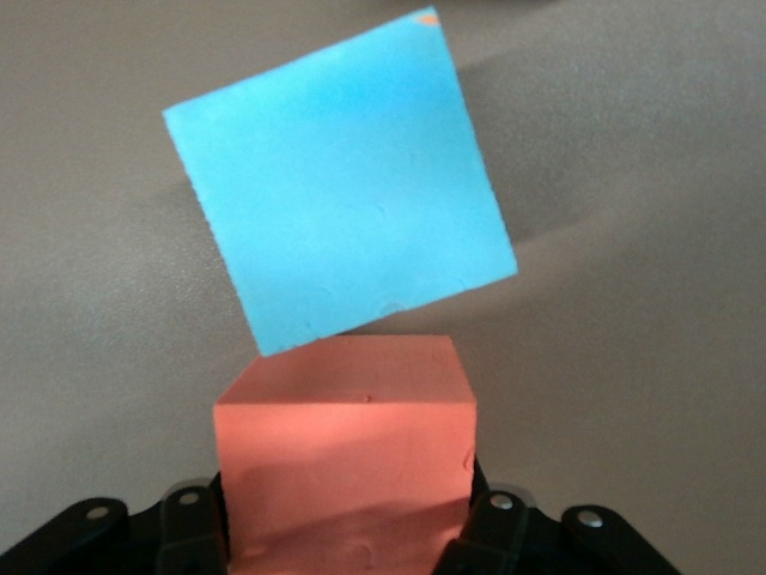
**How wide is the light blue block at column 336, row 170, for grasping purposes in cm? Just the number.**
5.9

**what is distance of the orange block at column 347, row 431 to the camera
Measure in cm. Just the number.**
10.8

